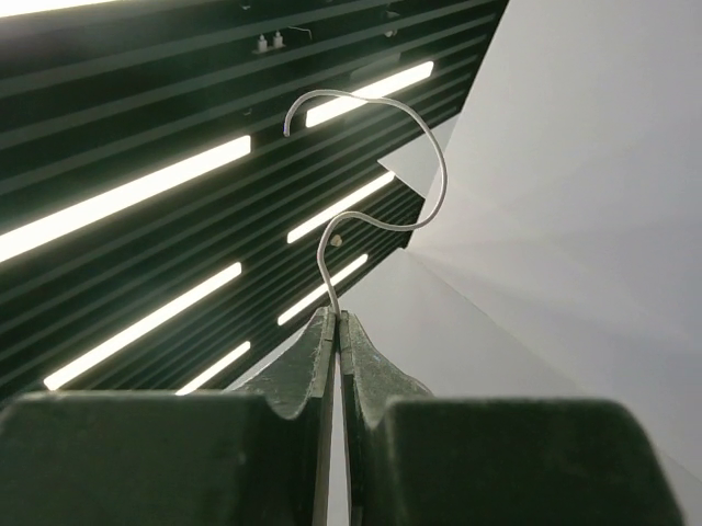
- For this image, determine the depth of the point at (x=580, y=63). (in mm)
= 566
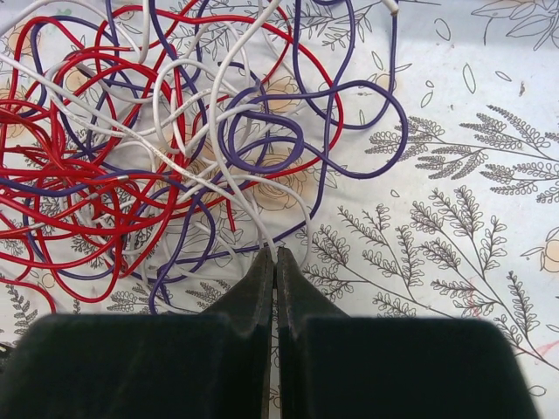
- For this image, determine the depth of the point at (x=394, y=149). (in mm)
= 149
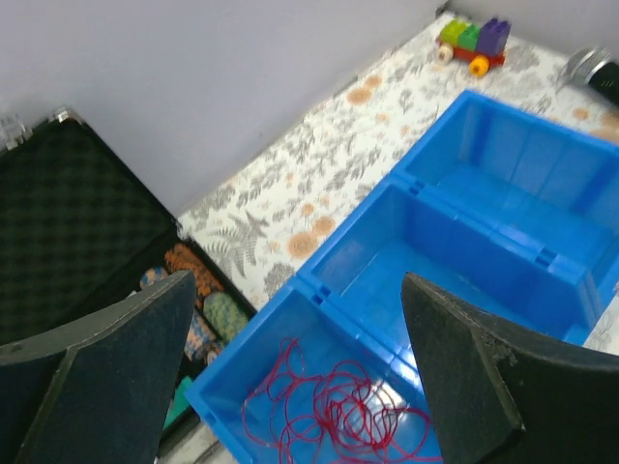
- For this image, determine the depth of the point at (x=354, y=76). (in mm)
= 669
